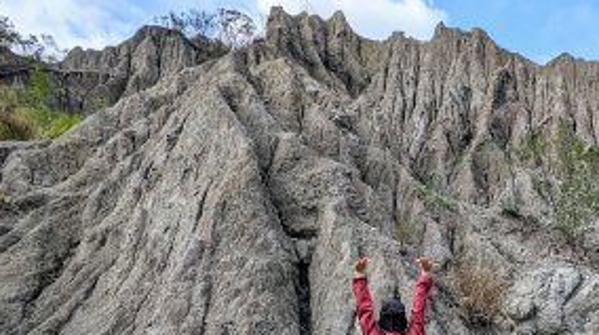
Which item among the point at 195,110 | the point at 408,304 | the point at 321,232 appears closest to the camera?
the point at 408,304

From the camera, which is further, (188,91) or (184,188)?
(188,91)

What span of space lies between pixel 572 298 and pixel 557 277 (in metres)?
0.43

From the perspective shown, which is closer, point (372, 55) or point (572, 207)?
point (572, 207)

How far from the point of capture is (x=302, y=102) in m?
10.9

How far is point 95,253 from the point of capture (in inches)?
319

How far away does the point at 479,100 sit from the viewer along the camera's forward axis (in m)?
19.9

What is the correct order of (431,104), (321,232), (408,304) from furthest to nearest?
(431,104)
(321,232)
(408,304)

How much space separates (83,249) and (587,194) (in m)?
9.49

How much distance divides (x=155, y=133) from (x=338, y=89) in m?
11.3

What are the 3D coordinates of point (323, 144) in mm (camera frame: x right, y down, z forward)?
(474, -379, 10095)

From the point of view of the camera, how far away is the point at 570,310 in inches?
300

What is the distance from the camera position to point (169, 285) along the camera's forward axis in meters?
7.04

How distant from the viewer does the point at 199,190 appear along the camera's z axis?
8143 millimetres

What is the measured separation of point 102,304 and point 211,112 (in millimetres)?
3367

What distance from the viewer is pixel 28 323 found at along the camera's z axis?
7.41 meters

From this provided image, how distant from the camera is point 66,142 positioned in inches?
432

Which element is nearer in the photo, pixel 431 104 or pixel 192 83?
pixel 192 83

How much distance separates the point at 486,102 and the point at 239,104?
40.4 feet

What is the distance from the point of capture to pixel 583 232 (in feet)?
36.1

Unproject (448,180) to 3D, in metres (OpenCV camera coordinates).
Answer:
(4.67, 0.38, 17.49)

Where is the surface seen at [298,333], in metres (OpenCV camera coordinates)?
(0.01, 1.95, 6.63)

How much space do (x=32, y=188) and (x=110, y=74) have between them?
19.0 meters
